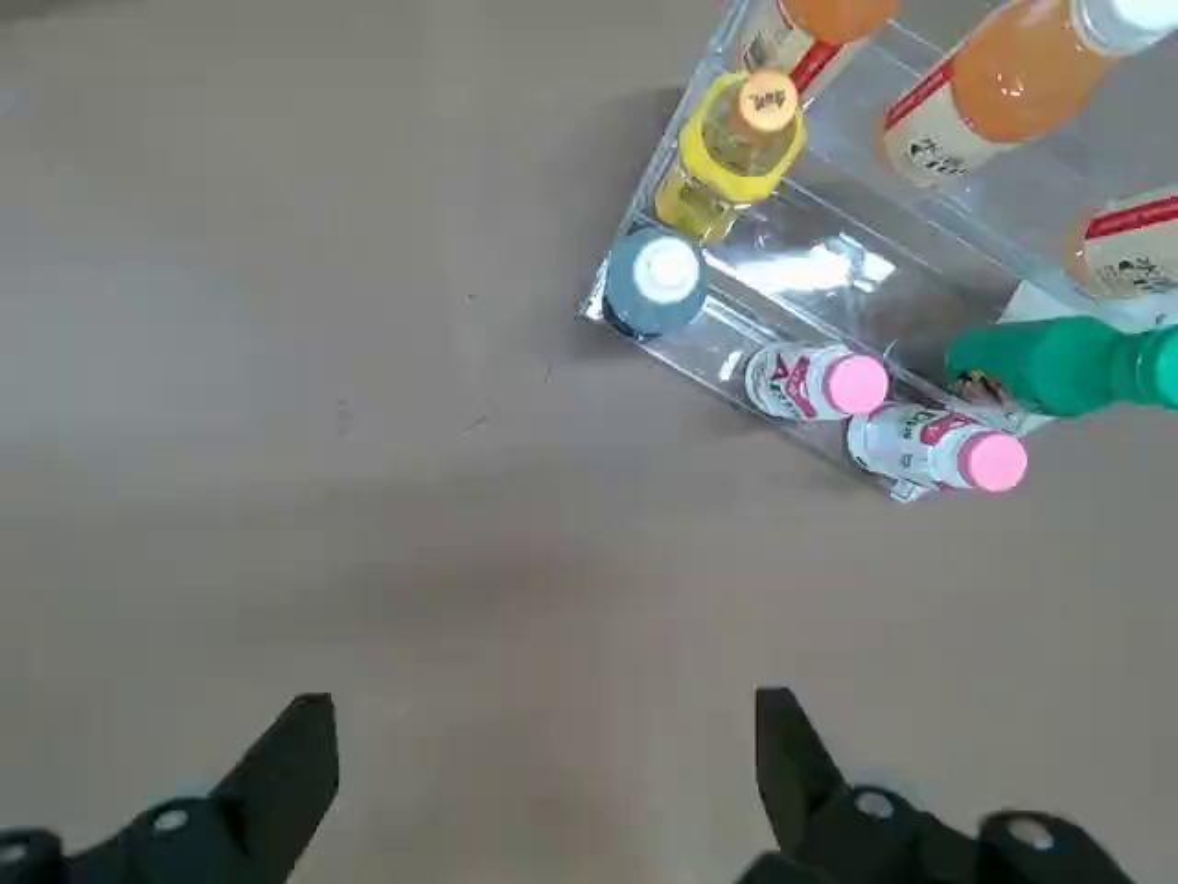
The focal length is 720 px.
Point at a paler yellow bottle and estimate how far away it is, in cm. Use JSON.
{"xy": [742, 137], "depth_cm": 35.0}
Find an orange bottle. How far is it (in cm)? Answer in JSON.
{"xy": [1024, 74], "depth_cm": 31.2}
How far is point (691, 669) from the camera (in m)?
0.69
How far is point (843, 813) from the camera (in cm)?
9.5
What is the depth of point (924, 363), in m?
0.59
